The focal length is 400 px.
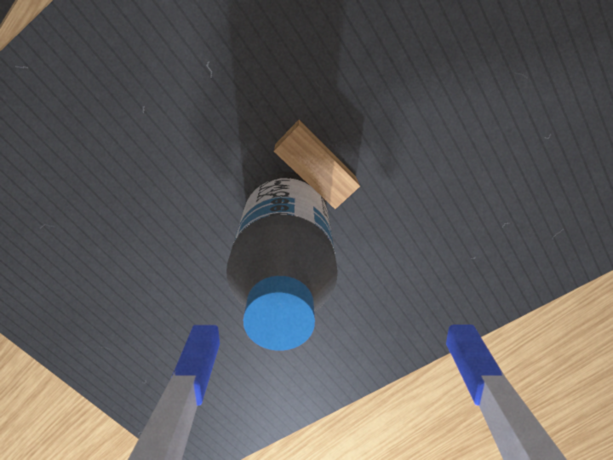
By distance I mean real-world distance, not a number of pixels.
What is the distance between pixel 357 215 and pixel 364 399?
0.591 ft

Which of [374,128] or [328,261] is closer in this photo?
[328,261]

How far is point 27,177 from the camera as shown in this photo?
0.881 feet

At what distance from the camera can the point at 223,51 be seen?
0.783 feet

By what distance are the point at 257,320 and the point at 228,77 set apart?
0.154m

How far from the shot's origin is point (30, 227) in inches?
11.17

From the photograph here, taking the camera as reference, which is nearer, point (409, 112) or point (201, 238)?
point (409, 112)

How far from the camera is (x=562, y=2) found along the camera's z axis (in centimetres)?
23.1

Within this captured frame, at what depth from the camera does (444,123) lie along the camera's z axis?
0.851ft

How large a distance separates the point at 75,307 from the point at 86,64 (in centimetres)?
18.2

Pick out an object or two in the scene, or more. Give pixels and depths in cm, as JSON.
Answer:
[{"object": "bottle", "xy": [282, 261], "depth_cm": 18.1}, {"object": "block", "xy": [316, 164], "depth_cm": 24.9}]

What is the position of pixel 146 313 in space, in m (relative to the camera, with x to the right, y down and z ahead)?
(-0.126, 0.065, 0.317)

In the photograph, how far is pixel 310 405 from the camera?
362 millimetres

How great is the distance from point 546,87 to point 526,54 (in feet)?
0.082

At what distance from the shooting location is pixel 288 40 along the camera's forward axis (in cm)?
23.7

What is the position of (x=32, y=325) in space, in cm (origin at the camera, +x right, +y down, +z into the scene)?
(-21.7, 7.6, 32.0)

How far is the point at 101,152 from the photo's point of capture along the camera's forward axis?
0.861 ft

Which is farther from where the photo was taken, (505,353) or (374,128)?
(505,353)
